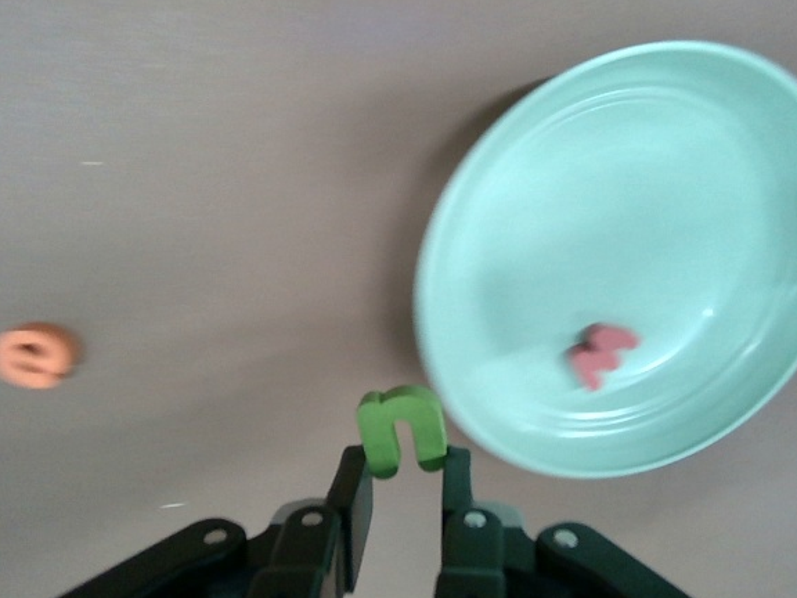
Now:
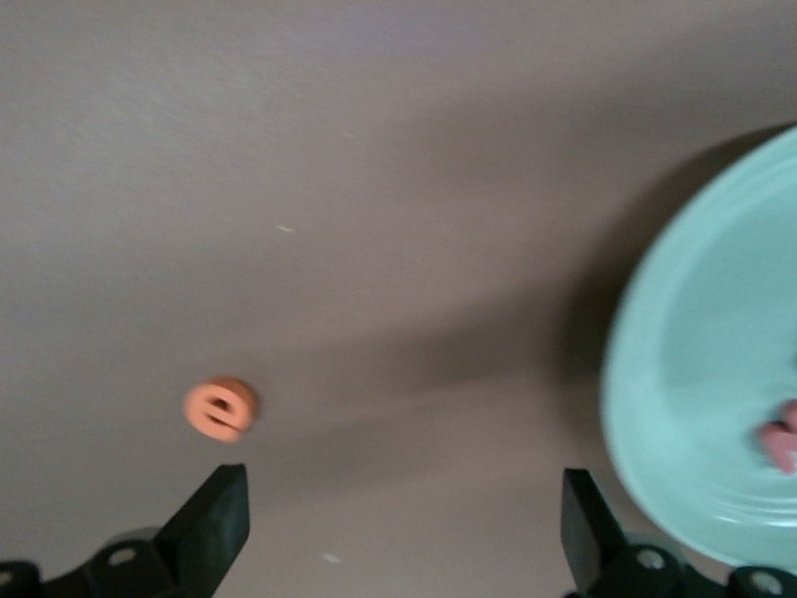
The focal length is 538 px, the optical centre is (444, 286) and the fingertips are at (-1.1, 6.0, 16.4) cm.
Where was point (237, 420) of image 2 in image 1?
[54, 365]
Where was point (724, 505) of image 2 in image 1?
[543, 424]
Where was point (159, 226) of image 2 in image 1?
out of view
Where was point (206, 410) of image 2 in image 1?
[16, 356]
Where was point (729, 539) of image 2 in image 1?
[550, 451]
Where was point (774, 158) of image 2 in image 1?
[529, 117]
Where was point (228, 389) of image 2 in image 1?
[41, 334]
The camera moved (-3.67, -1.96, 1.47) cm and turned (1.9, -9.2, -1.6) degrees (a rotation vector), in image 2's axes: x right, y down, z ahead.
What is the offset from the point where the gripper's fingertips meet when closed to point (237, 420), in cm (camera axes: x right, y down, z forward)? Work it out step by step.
Same point in image 1: (54, 365)
Lens distortion: small
Without the rotation = (54, 365) rotated by (-1.9, 9.2, 1.6) degrees = (169, 366)
Shift in x = 169 - 237 = -68 px
Pixels from centre = 169 - 444 = -275 px
Depth = (focal length * move right - pixels from centre * move ahead) / shift = (538 * (-3.67) - (-275) * 1.47) / (-68) = (-1974.46 - (-404.25)) / (-68) = -1570.21 / (-68) = 23.1 cm
Right of the camera = (x - centre x) * depth / focal length = (237 - 444) * 23.1 / 538 = -8.9 cm
Down from the camera = (y - centre y) * depth / focal length = (420 - 286) * 23.1 / 538 = 5.8 cm
From the fingertips = (right, down, depth) - fingertips = (-8.9, 5.8, 23.1) - (-1.1, 6.0, 16.4) = (-7.8, -0.2, 6.7) cm
Would closing now pinch that exact spot? no
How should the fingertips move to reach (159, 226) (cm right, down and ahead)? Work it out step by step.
Same point in image 1: out of view, so can't triangulate
Depth ≈ 20.6 cm
Right of the camera = (x - centre x) * depth / focal length = (159 - 444) * 20.6 / 538 = -10.9 cm
Down from the camera = (y - centre y) * depth / focal length = (226 - 286) * 20.6 / 538 = -2.3 cm
From the fingertips = (right, down, depth) - fingertips = (-10.9, -2.3, 20.6) - (-1.1, 6.0, 16.4) = (-9.8, -8.3, 4.2) cm
Would closing now pinch that exact spot? no
